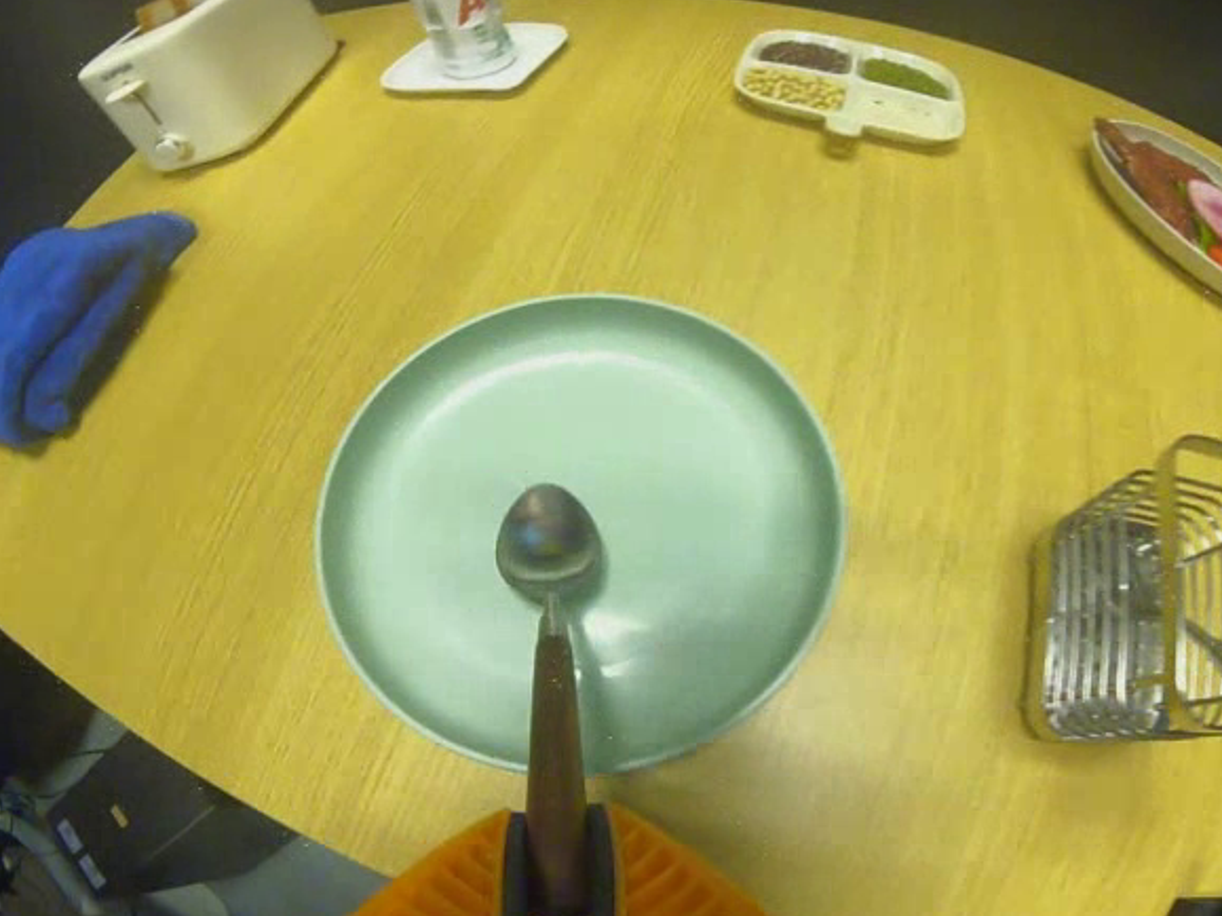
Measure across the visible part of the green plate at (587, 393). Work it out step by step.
Real size: about 20.9 cm
Edge pixels: (317, 533), (843, 533)
Apparent size = 843 - 317 = 526 px
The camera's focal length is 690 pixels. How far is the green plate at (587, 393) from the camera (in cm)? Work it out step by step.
Distance = focal length * real size / apparent size = 690 * 20.9 / 526 = 27.4 cm
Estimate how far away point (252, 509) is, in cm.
31.7
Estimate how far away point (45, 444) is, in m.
0.376
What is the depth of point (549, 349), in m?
0.300
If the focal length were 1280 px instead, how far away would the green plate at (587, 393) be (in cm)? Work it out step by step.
Distance = focal length * real size / apparent size = 1280 * 20.9 / 526 = 50.9 cm
